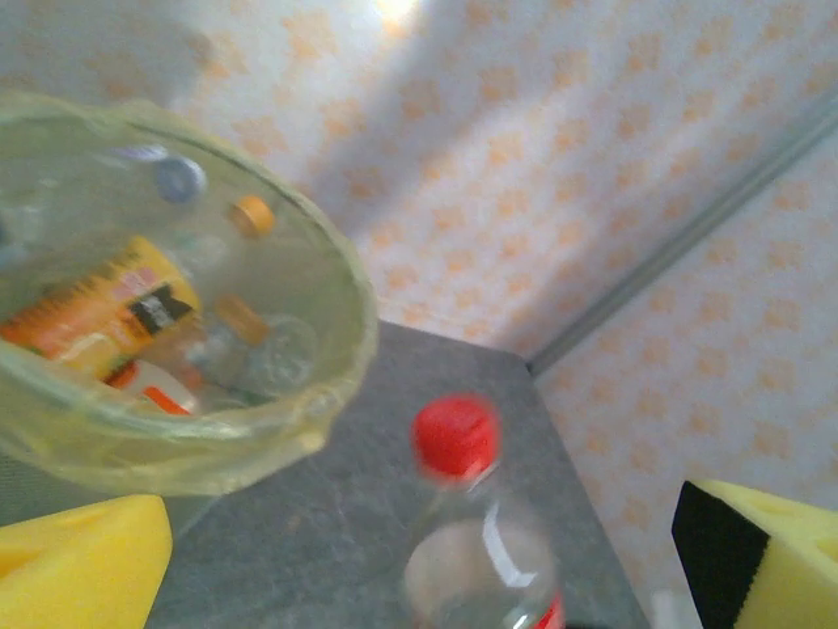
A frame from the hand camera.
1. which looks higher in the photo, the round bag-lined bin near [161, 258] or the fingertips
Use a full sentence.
The round bag-lined bin near [161, 258] is higher in the photo.
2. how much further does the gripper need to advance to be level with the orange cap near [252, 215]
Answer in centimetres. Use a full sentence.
The remaining forward travel before the fingers are even with the orange cap near [252, 215] is 28.2 centimetres.
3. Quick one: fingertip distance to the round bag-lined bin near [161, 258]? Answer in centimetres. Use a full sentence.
The round bag-lined bin is located 27.6 centimetres from the end effector's fingertips.
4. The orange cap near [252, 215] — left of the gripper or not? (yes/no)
Yes
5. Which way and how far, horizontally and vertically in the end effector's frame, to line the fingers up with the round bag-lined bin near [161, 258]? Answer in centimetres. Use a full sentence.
In the gripper's own frame, pointing the fingers straight at the round bag-lined bin near [161, 258] calls for a shift of 15.8 centimetres left and 3.3 centimetres down.
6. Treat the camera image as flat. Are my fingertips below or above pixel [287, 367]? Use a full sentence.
In the camera image, the fingertips are below pixel [287, 367].
